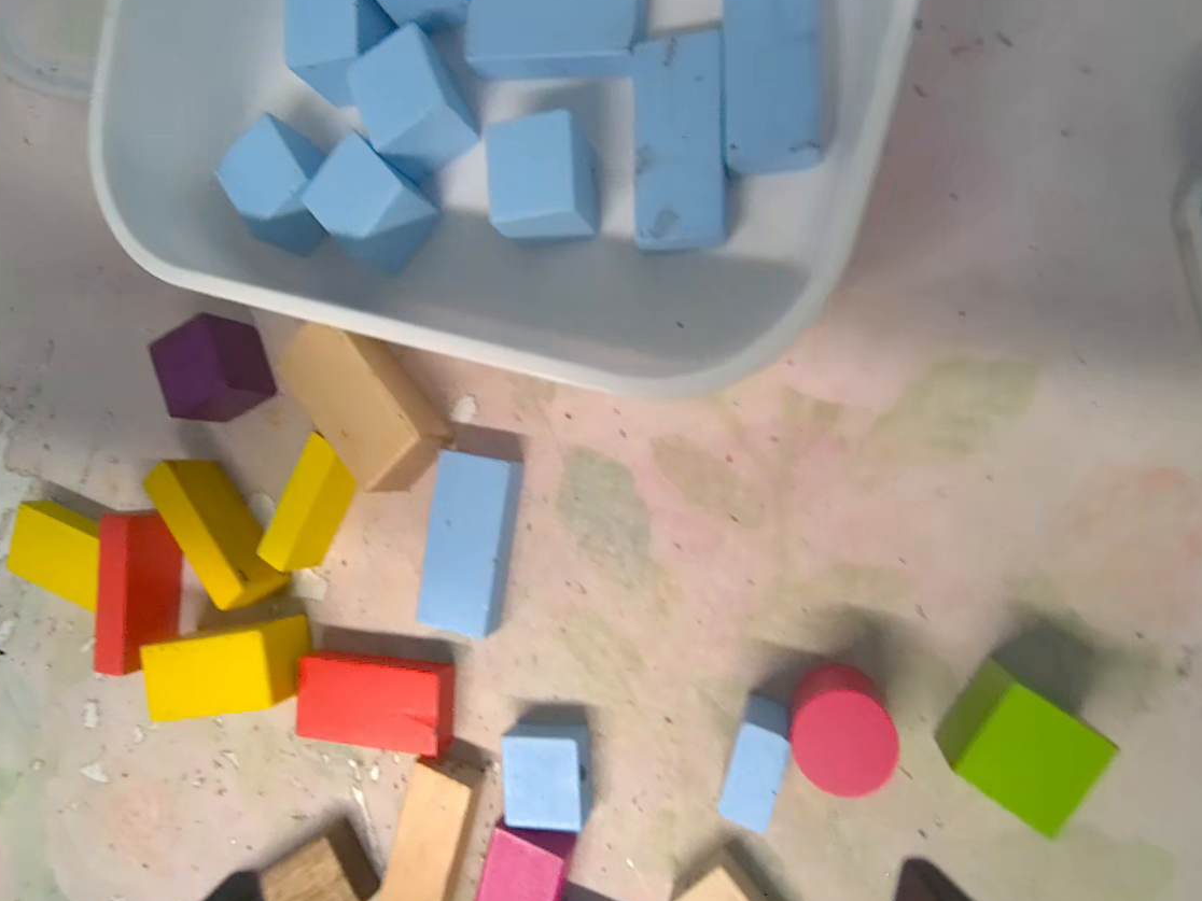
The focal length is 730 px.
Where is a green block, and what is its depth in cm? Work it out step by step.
Position in the image: (1022, 750)
Opposite edges: (988, 796), (1053, 704)
Span in pixels = √((1053 - 988)² + (796 - 704)²) = 113 px
Real span ≈ 3.0 cm
Depth = focal length × real span / span in pixels = 730 × 3.0 / 113 = 19.4 cm
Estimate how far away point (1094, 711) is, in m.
0.220
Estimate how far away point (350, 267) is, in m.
0.285
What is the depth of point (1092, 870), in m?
0.221
